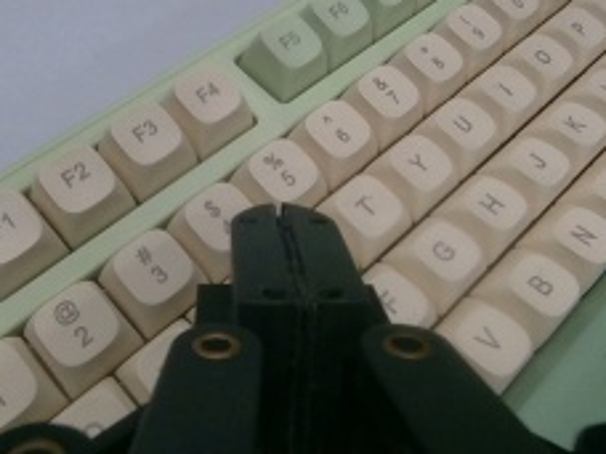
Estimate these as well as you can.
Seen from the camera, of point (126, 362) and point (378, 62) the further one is point (378, 62).
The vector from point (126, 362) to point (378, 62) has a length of 106 mm.
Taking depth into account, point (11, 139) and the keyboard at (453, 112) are 130 mm apart.
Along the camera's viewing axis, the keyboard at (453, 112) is 156 mm out.
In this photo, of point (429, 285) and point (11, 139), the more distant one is point (11, 139).
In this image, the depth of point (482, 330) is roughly 127 mm.
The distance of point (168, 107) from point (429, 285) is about 73 mm.
